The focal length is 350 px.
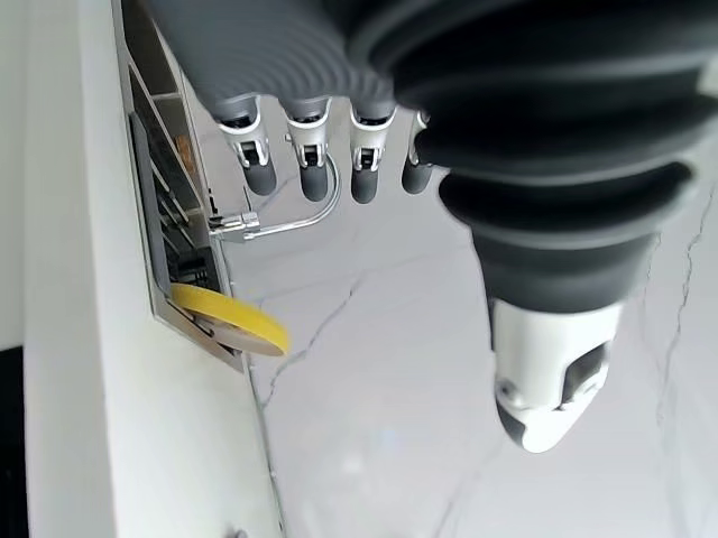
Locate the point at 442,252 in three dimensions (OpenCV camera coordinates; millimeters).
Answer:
(191, -91, 878)

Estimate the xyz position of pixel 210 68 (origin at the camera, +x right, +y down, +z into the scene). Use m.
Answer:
(-0.033, -0.047, 0.075)

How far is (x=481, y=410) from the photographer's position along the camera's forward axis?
750 mm

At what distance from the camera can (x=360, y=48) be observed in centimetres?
6.3

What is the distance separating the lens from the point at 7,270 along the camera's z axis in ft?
0.716

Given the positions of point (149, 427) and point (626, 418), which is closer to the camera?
point (149, 427)

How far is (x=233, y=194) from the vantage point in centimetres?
84.2

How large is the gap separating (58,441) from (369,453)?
586mm

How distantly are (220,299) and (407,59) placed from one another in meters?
0.361

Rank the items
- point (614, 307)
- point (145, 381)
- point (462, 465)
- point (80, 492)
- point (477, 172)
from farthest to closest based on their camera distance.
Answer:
point (462, 465) → point (145, 381) → point (80, 492) → point (614, 307) → point (477, 172)

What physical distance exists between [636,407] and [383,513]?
615 millimetres

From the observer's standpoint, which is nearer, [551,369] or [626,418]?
[551,369]

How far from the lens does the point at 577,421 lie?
0.769m

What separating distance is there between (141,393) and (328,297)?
1.851 feet

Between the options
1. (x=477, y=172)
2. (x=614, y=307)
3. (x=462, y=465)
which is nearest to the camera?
(x=477, y=172)

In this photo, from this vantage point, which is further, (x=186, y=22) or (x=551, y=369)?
(x=551, y=369)

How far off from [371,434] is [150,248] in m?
0.540

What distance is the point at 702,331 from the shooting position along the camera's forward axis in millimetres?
868

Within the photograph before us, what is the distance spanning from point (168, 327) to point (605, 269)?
1.057 ft

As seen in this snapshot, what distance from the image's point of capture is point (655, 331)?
856 millimetres

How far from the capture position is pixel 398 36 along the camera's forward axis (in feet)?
0.187

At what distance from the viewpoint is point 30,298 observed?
0.200m

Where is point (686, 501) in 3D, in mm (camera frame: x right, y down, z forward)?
(684, 456, 741)
